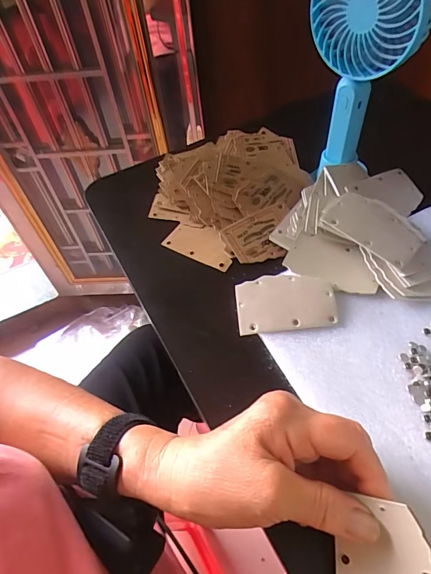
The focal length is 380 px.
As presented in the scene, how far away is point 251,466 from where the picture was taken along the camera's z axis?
0.670 feet

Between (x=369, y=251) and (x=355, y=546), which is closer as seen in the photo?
(x=355, y=546)

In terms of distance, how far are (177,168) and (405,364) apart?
0.968 ft

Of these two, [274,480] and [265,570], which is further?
[265,570]

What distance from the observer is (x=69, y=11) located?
22.89 inches

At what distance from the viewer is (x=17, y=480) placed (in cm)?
23.0

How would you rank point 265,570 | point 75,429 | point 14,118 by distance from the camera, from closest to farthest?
1. point 75,429
2. point 14,118
3. point 265,570

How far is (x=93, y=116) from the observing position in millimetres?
723

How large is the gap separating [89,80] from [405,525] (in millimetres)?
746

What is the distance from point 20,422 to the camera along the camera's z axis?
28.6cm

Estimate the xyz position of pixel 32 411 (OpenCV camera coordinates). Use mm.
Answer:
(-140, 96, 291)

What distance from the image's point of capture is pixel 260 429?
0.691 feet

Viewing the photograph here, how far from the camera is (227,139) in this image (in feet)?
1.473

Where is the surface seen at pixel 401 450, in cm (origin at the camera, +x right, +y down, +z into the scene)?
(12.7, 11.2, 26.1)

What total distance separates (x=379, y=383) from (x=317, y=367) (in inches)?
1.84

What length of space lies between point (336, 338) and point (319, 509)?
142mm

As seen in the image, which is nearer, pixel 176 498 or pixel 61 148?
pixel 176 498

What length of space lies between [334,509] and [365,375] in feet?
0.377

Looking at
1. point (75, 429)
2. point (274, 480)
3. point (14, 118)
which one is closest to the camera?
point (274, 480)

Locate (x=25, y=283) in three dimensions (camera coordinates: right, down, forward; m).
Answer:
(-0.626, -0.010, 1.250)

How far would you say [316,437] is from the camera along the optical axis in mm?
210

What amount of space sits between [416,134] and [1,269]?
4.309 ft

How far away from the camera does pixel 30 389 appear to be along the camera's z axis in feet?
1.009
